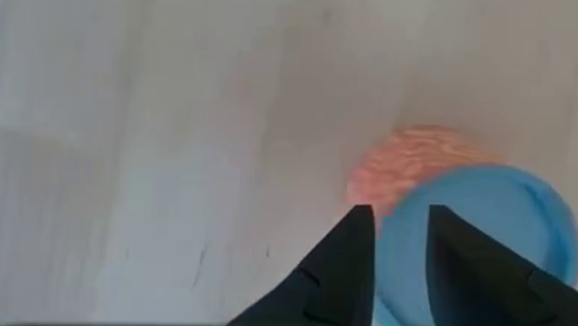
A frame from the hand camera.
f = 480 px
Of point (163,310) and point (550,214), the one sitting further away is point (163,310).
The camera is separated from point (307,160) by 18 cm.
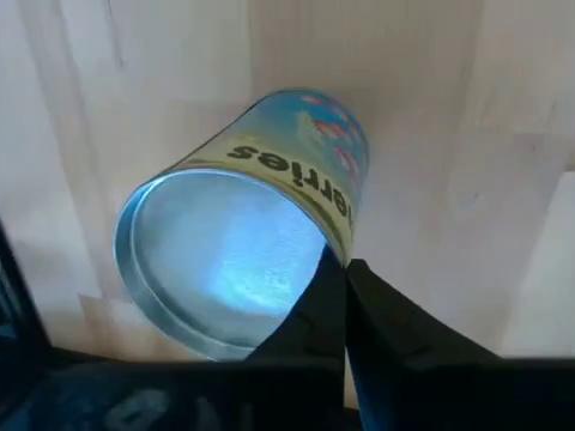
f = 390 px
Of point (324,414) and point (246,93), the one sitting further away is point (246,93).
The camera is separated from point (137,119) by 19 cm.
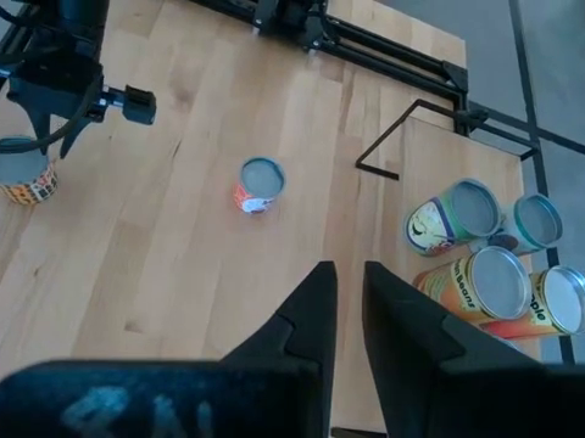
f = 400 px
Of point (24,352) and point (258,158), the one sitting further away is point (258,158).
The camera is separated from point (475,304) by 35 cm.
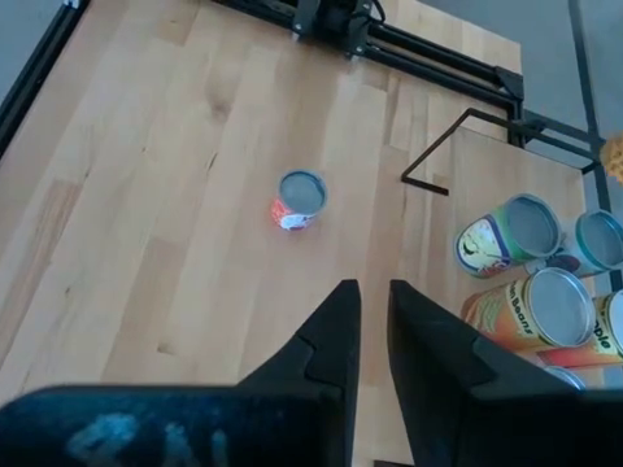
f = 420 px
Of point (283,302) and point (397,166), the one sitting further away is point (397,166).
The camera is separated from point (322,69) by 69 cm.
